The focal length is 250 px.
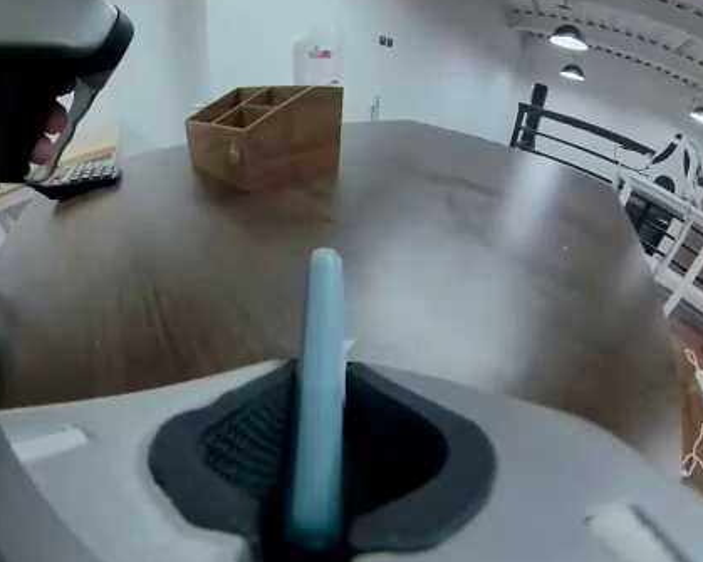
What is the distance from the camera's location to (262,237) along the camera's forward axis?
17.9 centimetres

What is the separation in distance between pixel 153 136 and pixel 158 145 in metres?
0.064

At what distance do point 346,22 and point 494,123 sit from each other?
408.2cm

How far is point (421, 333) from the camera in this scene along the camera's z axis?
0.131 m

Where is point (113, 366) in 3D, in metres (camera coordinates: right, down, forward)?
(-0.110, 0.045, 0.089)

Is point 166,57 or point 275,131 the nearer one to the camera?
point 275,131

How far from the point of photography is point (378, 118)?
227.3 cm

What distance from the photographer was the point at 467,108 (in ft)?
10.549

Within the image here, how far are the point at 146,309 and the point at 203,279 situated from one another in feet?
0.125

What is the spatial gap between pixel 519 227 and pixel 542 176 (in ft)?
1.115

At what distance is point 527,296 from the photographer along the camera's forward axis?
0.159 metres

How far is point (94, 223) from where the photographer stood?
169mm

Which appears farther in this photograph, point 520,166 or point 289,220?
point 520,166

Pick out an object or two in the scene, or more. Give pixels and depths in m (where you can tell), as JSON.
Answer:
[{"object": "knife", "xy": [322, 354]}, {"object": "tabletop", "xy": [484, 270], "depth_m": 0.176}]

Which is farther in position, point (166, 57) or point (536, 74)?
point (536, 74)

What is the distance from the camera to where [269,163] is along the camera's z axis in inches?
9.43

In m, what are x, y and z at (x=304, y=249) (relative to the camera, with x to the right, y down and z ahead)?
(-0.033, -0.022, 0.173)

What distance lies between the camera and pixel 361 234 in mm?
195
